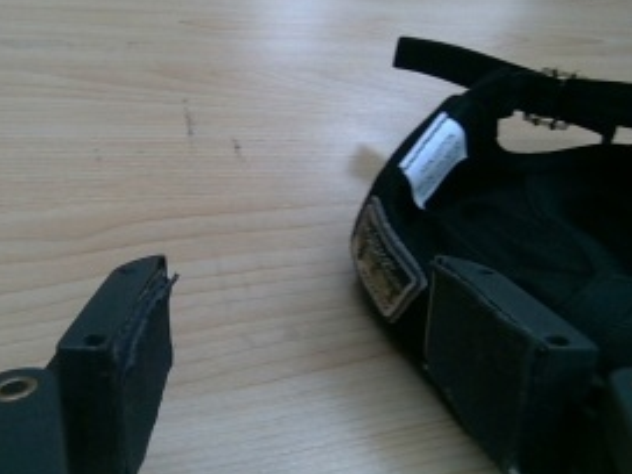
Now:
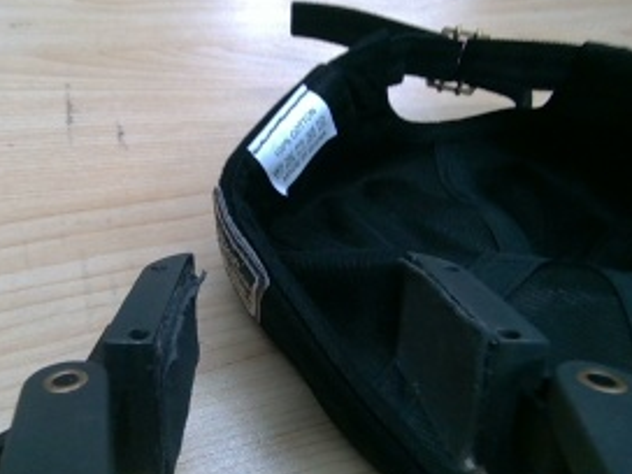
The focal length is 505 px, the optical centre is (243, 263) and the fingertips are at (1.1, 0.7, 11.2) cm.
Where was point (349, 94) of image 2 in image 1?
[476, 122]
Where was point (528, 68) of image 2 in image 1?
[628, 108]
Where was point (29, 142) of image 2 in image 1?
[156, 150]
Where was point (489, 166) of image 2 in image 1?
[575, 196]
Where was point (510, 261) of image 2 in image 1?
[625, 281]
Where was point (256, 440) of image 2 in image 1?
[382, 432]
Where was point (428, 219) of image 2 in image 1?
[522, 240]
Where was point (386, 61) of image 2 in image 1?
[504, 95]
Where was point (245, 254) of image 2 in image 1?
[402, 257]
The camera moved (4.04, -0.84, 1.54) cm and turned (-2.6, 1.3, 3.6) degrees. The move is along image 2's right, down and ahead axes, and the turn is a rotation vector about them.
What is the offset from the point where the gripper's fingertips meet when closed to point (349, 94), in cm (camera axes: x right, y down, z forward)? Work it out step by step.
Match in image 1: (476, 122)
Lens distortion: small
Without the rotation = (476, 122) rotated by (2.6, -1.3, -3.6) degrees = (455, 84)
Disparity in x = 455 - 349 = 106 px
Pixels from centre = 455 - 243 = 212 px
Depth = (focal length * move right - pixels from centre * move ahead) / disparity = (505 * 4.04 - 212 * 1.54) / 106 = (2040.2 - 326.48) / 106 = 1713.72 / 106 = 16.2 cm
Right of the camera = (x - centre x) * depth / focal length = (349 - 243) * 16.2 / 505 = 3.4 cm
Down from the camera = (y - centre y) * depth / focal length = (94 - 263) * 16.2 / 505 = -5.4 cm
From the fingertips = (right, down, depth) - fingertips = (3.4, -5.4, 16.2) - (1.1, 0.7, 11.2) = (2.3, -6.1, 5.0) cm
Between the fingers? no
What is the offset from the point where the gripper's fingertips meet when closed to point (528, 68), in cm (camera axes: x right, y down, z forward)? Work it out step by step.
Match in image 1: (628, 108)
Lens distortion: small
Without the rotation = (628, 108) rotated by (2.6, -1.3, -3.6) degrees = (605, 62)
Disparity in x = 605 - 528 = 77 px
Pixels from centre = 605 - 243 = 362 px
Depth = (focal length * move right - pixels from centre * move ahead) / disparity = (505 * 4.04 - 362 * 1.54) / 77 = (2040.2 - 557.48) / 77 = 1482.72 / 77 = 19.3 cm
Right of the camera = (x - centre x) * depth / focal length = (528 - 243) * 19.3 / 505 = 10.9 cm
Down from the camera = (y - centre y) * depth / focal length = (68 - 263) * 19.3 / 505 = -7.5 cm
From the fingertips = (right, down, depth) - fingertips = (10.9, -7.5, 19.3) - (1.1, 0.7, 11.2) = (9.8, -8.2, 8.1) cm
Between the fingers? no
